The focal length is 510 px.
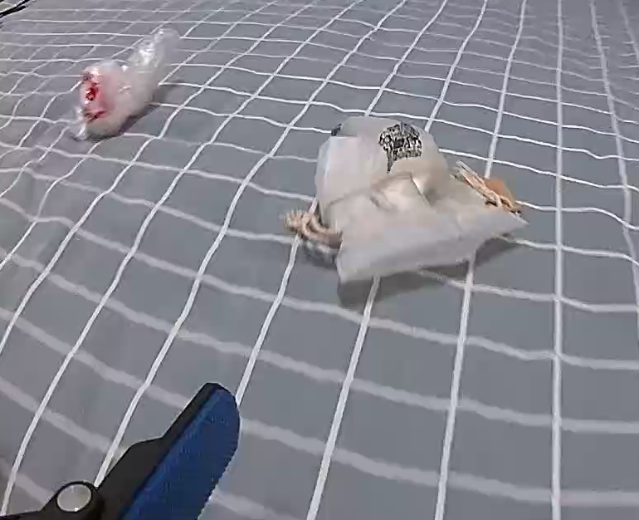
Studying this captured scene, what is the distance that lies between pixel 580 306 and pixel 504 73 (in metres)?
0.277

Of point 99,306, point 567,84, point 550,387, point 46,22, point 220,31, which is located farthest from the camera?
point 46,22

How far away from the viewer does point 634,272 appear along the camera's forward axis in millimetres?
256

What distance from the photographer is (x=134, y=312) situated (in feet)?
0.881

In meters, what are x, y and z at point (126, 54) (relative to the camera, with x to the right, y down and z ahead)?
(-0.219, -0.213, 0.495)

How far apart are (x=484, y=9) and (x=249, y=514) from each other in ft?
1.965

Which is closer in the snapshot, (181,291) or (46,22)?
(181,291)

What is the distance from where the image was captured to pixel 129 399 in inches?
9.14

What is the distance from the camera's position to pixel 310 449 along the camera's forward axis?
0.208m

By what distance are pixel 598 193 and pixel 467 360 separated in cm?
16.7

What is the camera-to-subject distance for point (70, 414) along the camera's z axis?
225mm

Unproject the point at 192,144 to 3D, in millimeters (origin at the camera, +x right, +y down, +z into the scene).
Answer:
(-96, -83, 365)

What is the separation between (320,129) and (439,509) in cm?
27.5

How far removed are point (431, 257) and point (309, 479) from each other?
4.84 inches

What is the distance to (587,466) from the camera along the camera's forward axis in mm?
185

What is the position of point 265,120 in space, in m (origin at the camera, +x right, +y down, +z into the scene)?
(-0.045, -0.105, 0.382)

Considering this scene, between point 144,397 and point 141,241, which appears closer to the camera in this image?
point 144,397

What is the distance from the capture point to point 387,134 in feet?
0.899

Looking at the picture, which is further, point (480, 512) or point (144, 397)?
point (144, 397)

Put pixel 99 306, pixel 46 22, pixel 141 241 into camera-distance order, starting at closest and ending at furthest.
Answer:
pixel 99 306 < pixel 141 241 < pixel 46 22

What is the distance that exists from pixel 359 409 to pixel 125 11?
62.4 centimetres

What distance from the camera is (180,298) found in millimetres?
275

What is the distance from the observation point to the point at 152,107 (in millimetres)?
406
